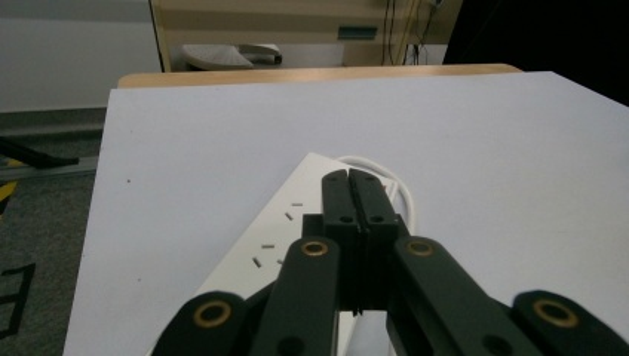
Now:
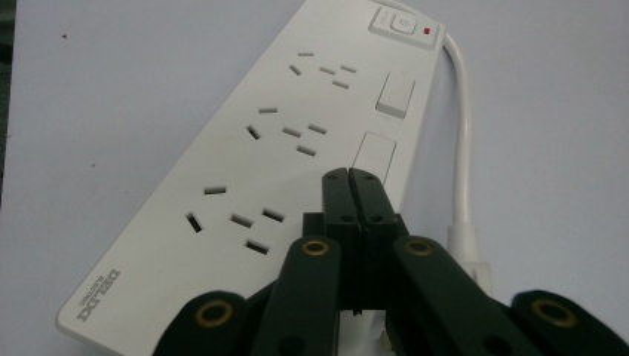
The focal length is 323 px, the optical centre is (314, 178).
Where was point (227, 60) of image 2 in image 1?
[242, 201]
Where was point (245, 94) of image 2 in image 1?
[253, 233]
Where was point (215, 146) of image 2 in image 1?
[231, 271]
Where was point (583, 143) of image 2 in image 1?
[506, 272]
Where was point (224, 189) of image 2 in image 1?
hidden
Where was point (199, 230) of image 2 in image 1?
hidden
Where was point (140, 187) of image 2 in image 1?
[171, 299]
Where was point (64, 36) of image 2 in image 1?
[128, 181]
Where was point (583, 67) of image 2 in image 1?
[508, 211]
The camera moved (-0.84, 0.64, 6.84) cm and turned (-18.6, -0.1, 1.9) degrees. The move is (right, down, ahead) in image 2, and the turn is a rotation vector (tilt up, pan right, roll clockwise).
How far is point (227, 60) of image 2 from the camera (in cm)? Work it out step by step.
Same point in image 1: (242, 201)
Lens distortion: small
With the camera's turn undone = (242, 201) rotated by (18.6, 0.1, -1.9) degrees = (240, 97)
Disparity in y = 97 − 60 = 37 px
Pixels from centre = 97 − 178 = -81 px
Depth = (focal length × move down − pixels from centre × move ahead) / disparity = (323 × 0.64 − (-81) × 6.84) / 37 = (206.72 − (-554.04)) / 37 = 760.76 / 37 = 20.6 cm
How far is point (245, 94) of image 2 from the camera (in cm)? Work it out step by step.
Same point in image 1: (253, 233)
Lens distortion: small
With the camera's turn undone = (253, 233) rotated by (18.6, 0.1, -1.9) degrees = (254, 129)
Disparity in y = 129 − 94 = 35 px
Pixels from centre = 129 − 178 = -49 px
Depth = (focal length × move down − pixels from centre × move ahead) / disparity = (323 × 0.64 − (-49) × 6.84) / 35 = (206.72 − (-335.16)) / 35 = 541.88 / 35 = 15.5 cm
